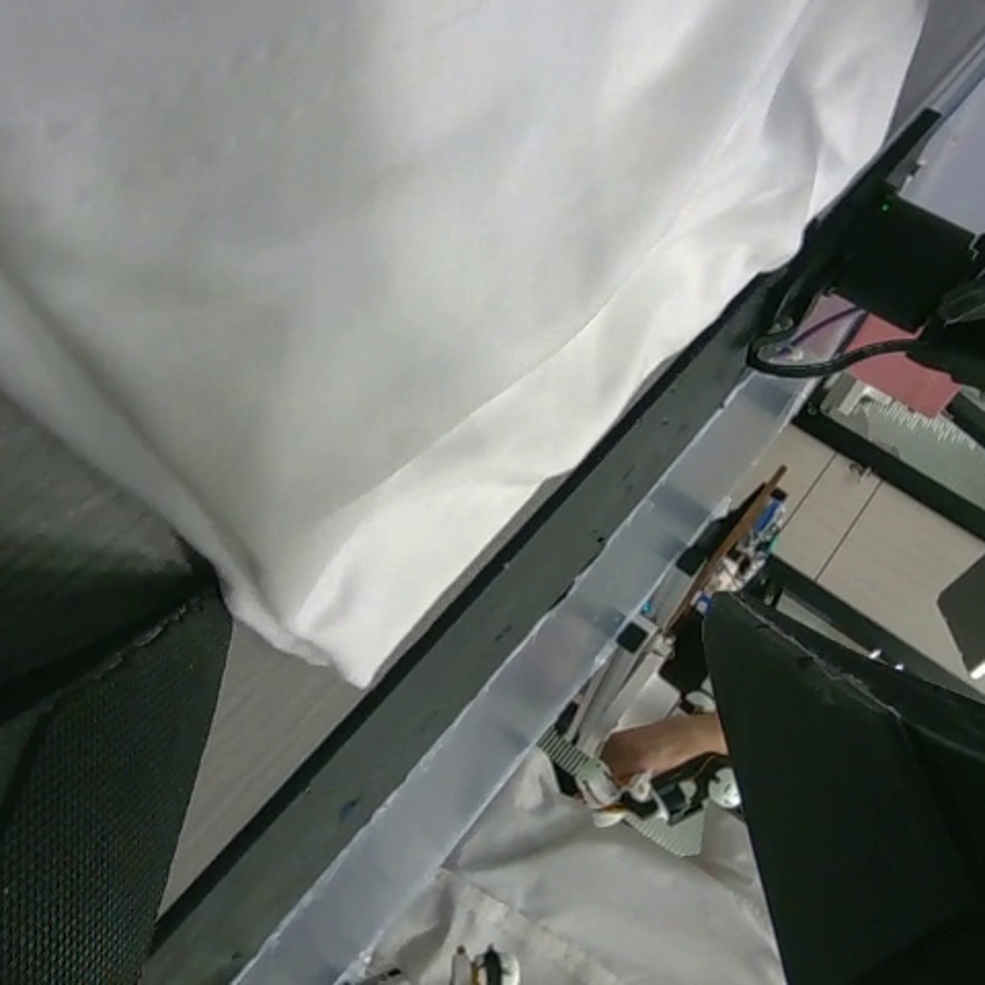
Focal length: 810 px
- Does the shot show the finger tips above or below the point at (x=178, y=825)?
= above
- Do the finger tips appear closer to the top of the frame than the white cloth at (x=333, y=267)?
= no
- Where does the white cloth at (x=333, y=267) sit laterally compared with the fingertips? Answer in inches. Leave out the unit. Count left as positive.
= +0.5
